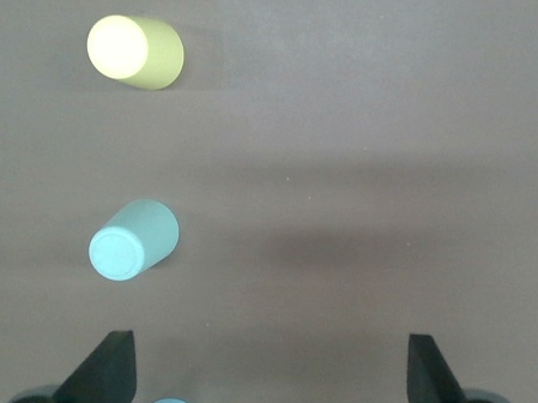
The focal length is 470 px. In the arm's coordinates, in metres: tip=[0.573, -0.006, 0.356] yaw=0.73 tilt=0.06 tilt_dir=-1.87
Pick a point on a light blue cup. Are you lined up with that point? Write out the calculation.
Light blue cup: at (140, 234)
Where the gripper would land: (310, 182)
Gap right in the picture ≈ -0.166 m
Gap up in the picture ≈ -0.039 m
Picture right, in the arm's axes = (cos(yaw), sin(yaw)) = (cos(0.73), sin(0.73)) = (0.745, 0.667)
Picture up, in the arm's axes = (-sin(yaw), cos(yaw)) = (-0.667, 0.745)
Move = gap right · picture right + gap up · picture up = -0.166 · (0.745, 0.667) + (-0.039) · (-0.667, 0.745) = (-0.098, -0.140) m
Target = tip + move = (0.573, -0.006) + (-0.098, -0.140) = (0.475, -0.146) m
Length of the move = √((-0.098)² + (-0.140)²) = 0.171 m
Lined up (within 0.02 m)? 0.171 ≥ 0.02, so no
